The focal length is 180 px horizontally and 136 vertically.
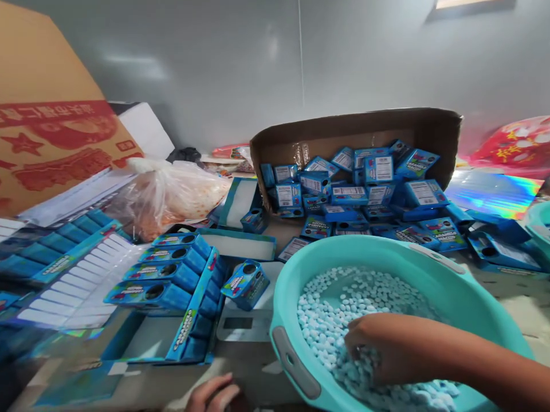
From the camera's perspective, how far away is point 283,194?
1.847ft

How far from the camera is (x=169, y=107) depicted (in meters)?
1.041

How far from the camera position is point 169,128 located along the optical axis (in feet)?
3.528

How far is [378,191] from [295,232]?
292 mm

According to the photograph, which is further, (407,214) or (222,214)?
(222,214)

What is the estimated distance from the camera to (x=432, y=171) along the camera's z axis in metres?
0.495

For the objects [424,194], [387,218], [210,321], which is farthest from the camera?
[387,218]

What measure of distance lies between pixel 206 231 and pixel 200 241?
0.557ft

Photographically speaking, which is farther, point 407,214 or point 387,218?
point 387,218

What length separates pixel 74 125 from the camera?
515 mm

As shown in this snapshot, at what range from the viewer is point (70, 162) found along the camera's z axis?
1.682 ft

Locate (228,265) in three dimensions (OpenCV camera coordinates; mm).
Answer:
(-110, 191, 437)

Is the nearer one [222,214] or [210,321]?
[210,321]

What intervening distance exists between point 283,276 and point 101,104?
2.768ft

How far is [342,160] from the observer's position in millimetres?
589

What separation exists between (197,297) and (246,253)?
0.708 ft

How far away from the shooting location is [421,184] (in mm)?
471

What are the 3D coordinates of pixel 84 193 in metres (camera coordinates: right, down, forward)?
(-0.501, -0.044, 0.492)

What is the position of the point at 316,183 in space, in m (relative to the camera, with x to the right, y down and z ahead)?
(0.117, -0.084, 0.507)

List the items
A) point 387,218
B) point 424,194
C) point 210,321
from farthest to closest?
point 387,218 > point 424,194 > point 210,321

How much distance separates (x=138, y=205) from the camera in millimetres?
584

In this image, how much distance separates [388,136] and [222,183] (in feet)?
2.082

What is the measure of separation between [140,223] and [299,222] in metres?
0.501
